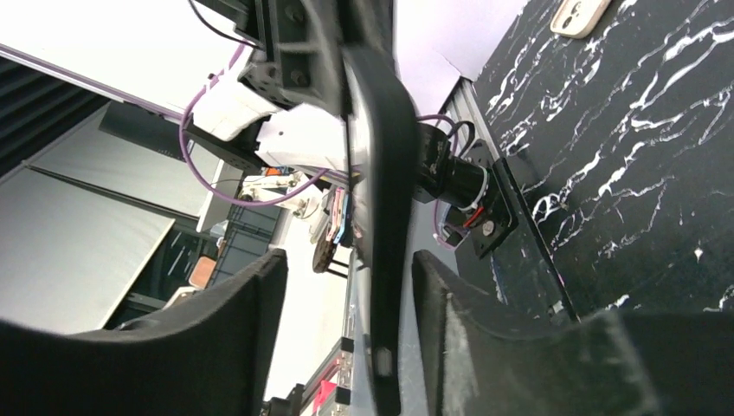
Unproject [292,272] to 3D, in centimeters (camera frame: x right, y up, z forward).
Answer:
(-48.8, -39.1, 242.5)

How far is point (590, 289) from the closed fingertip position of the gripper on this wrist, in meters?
0.246

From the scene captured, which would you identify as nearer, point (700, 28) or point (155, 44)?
point (700, 28)

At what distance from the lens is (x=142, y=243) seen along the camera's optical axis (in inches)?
107.56

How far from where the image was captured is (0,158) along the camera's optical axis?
2.584 meters

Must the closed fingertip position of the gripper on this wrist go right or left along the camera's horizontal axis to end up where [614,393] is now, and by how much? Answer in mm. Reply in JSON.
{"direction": "right", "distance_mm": 32}

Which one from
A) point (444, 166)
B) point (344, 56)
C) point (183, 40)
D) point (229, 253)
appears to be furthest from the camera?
point (229, 253)

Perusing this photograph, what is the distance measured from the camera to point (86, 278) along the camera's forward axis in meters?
2.480

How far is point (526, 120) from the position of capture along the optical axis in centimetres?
47.6

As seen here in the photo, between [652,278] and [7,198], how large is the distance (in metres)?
3.581

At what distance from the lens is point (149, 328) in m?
0.069

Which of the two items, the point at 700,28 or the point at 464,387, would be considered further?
the point at 700,28

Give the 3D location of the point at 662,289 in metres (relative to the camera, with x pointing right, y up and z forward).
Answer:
(0.198, -0.052, 0.249)

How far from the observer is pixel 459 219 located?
54.3 centimetres

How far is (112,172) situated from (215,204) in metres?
2.499

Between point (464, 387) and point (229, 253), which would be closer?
point (464, 387)

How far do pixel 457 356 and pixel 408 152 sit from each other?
50 millimetres

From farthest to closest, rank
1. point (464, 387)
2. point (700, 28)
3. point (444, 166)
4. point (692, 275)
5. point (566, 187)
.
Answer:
1. point (444, 166)
2. point (566, 187)
3. point (700, 28)
4. point (692, 275)
5. point (464, 387)

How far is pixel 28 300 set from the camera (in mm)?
2307

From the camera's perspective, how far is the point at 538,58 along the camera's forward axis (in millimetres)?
499

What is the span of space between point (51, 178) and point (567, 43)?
137.71 inches

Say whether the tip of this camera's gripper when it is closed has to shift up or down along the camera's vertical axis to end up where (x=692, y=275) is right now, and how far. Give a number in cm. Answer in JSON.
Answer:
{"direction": "down", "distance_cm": 2.3}

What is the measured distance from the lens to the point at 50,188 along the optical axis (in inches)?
107.47

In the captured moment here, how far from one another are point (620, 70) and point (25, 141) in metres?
3.640

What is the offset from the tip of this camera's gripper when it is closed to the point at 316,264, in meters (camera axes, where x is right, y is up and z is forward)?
(-0.278, -0.277, 1.946)

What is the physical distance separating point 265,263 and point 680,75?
1.151 ft

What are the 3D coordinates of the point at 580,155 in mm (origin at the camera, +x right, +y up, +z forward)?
(208, 55, 365)
